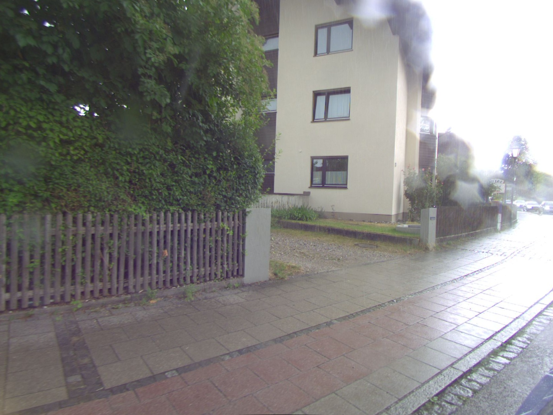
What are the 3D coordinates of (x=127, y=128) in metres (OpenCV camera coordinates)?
(-1.87, -0.95, 4.33)

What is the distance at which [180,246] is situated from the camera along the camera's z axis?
479cm

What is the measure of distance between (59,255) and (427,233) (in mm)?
8785

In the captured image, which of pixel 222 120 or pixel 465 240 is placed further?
pixel 465 240

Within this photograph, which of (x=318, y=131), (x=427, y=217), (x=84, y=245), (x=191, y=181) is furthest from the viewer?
(x=318, y=131)

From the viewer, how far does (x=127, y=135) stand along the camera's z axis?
4343 mm

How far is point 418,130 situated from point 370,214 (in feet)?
19.3

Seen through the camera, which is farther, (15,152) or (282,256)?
(282,256)

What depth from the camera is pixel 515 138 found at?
52387mm

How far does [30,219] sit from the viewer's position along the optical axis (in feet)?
12.1

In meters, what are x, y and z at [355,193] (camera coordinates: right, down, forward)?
(3.48, -0.58, 14.93)

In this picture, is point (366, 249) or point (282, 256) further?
point (366, 249)

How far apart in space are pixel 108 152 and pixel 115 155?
0.10m

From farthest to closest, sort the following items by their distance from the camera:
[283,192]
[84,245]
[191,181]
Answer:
[283,192] > [191,181] > [84,245]

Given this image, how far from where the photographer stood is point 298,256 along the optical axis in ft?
25.4

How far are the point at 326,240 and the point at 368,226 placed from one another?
232 centimetres

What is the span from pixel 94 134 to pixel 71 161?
0.40 metres

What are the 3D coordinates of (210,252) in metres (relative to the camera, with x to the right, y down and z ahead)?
(-0.96, 0.63, 5.02)

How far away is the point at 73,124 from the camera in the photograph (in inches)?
153

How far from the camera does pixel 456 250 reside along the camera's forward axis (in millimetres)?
9557

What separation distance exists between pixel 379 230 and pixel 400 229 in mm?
822

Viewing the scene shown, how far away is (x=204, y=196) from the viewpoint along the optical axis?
500cm

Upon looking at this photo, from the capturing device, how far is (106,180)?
4184mm
